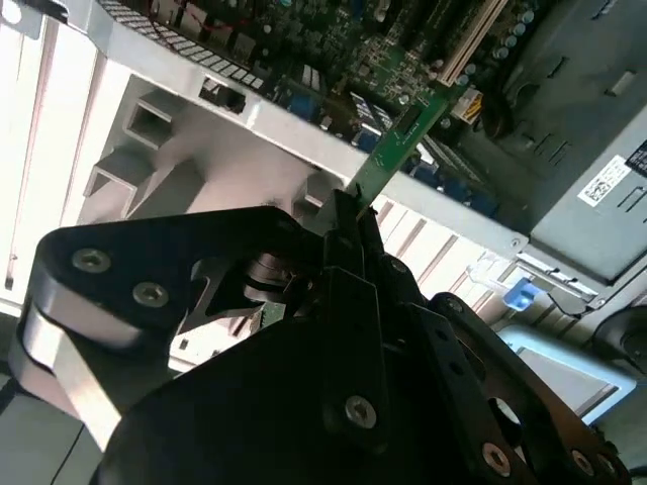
From the surface at (613, 318), how far is the surface at (277, 391)?
(a) 52.9 centimeters (b) 26.7 centimeters
Answer: a
The surface at (245, 252) closer than 20 centimeters to the lens?
(a) Yes (b) No
Answer: a
Which is the far one, the surface at (613, 318) or the surface at (404, 102)?
(a) the surface at (404, 102) (b) the surface at (613, 318)
Answer: b
